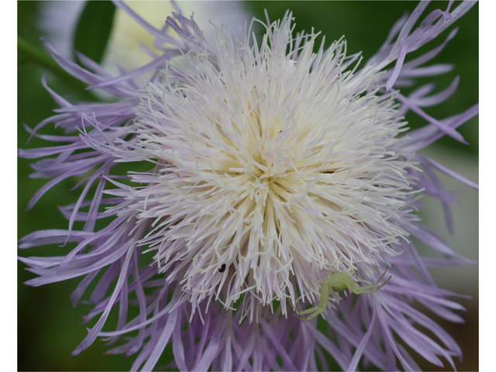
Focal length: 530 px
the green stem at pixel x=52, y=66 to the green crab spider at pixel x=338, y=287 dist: 89 millimeters
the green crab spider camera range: 97 millimeters
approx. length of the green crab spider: 18 millimeters
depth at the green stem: 133 millimeters
